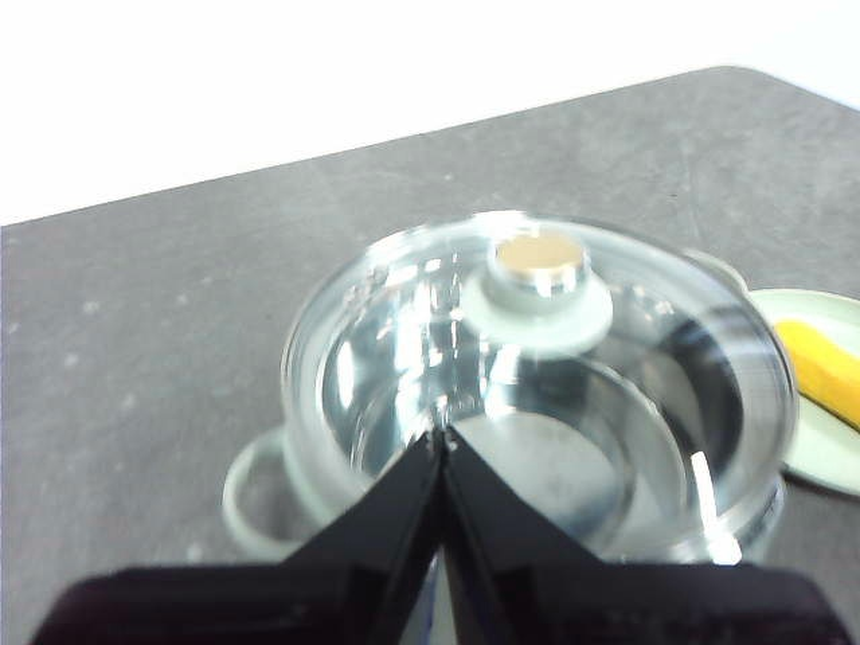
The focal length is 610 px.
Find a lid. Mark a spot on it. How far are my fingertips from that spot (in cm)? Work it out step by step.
Where the fingertips would meet: pixel (439, 446), depth ≈ 13.3 cm
Lid: pixel (610, 375), depth ≈ 40.1 cm
Forward = object depth − fingertip depth = 40.1 − 13.3 = 26.8 cm
Right of the fingertips ≈ 11.2 cm
Down from the fingertips ≈ 0.7 cm
Total distance = √(forward² + right² + down²) = √(26.8² + 11.2² + 0.7²) = 29.1 cm
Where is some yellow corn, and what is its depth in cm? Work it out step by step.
Position in the image: (825, 368)
Opposite edges: (805, 395), (837, 346)
Size in the image = √((837 − 805)² + (395 − 346)²) = 59 px
Physical size ≈ 4.1 cm
Depth = focal length × physical size / size in the image = 610 × 4.1 / 59 = 42.4 cm
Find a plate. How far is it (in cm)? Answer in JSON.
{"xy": [823, 456], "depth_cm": 41.1}
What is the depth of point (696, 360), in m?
0.338
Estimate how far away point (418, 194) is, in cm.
71.4
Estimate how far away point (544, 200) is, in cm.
69.3
